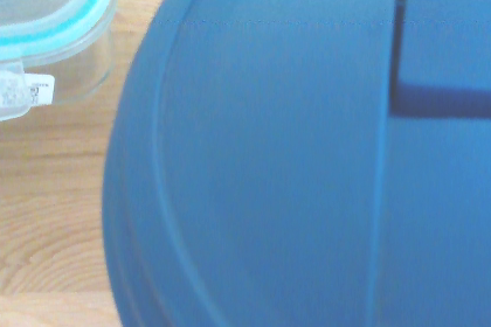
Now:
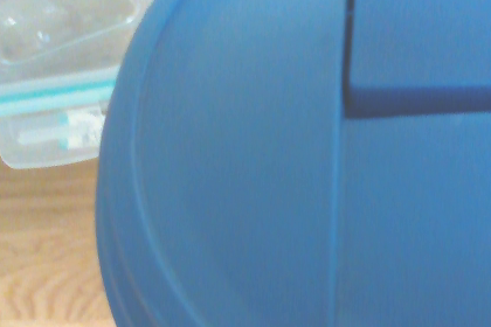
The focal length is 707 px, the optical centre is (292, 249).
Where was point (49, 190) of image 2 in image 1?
out of view
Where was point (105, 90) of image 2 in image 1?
[30, 45]
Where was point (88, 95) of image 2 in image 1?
[11, 49]
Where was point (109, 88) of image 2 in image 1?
[36, 42]
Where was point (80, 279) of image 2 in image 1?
[4, 249]
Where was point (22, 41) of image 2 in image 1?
out of view
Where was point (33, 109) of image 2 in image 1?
out of view
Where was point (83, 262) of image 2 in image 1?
[9, 231]
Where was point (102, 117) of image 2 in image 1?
[28, 75]
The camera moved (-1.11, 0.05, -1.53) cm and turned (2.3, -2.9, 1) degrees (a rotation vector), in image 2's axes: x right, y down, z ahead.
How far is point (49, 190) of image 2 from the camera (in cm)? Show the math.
In image 1: out of view, so can't triangulate
Estimated depth ≈ 37.4 cm
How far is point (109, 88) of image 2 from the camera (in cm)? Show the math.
In image 1: (36, 42)
Lens distortion: small
Corrected for the turn = (36, 42) rotated by (-2.3, 2.9, -1) degrees = (75, 80)
Disparity in x = 75 - 109 = -34 px
Pixels from centre = 75 - 292 = -217 px
Depth = (focal length * move right - pixels from centre * move ahead) / disparity = (707 * (-1.11) - (-217) * (-1.53)) / (-34) = (-784.77 - 332.01) / (-34) = -1116.78 / (-34) = 32.8 cm
